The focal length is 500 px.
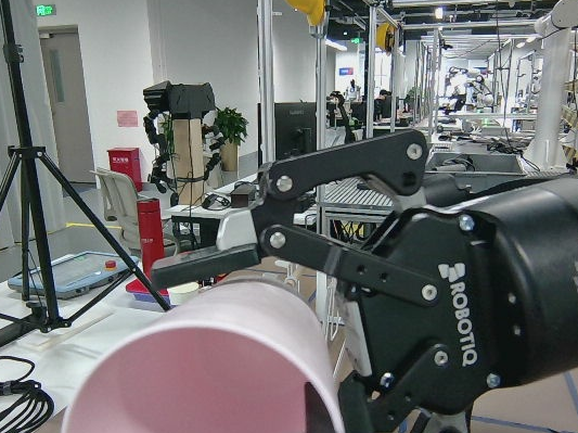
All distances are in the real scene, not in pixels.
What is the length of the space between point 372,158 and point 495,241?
0.179 ft

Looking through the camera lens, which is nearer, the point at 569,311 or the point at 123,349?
the point at 123,349

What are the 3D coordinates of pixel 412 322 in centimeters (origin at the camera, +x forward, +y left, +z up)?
(18.9, -4.7, -4.0)

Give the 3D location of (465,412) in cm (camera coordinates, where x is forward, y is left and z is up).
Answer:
(21.3, -7.6, -8.5)

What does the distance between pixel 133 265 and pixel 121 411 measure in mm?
940

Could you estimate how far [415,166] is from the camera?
186mm

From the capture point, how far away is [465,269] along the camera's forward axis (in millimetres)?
191

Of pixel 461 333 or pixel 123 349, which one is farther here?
pixel 461 333

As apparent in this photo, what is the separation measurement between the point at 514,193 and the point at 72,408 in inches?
6.89

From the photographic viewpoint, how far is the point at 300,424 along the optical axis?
19.9 cm

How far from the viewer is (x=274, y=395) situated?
0.20 m

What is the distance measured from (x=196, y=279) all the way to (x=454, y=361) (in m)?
0.10

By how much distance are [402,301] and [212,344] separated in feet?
0.26

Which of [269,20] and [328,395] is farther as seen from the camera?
[269,20]

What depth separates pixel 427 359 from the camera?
0.613 feet

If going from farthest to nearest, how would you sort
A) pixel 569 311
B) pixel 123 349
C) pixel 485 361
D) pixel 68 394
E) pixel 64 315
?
pixel 64 315, pixel 68 394, pixel 485 361, pixel 569 311, pixel 123 349

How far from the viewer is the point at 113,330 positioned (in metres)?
1.14

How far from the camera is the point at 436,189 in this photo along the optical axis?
0.27 metres

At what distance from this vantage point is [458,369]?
193mm

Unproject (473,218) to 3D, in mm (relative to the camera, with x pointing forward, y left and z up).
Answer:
(192, -71, -1)

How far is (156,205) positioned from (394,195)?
1303 mm

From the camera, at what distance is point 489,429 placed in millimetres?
669

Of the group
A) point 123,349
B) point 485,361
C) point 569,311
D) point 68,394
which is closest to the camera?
point 123,349
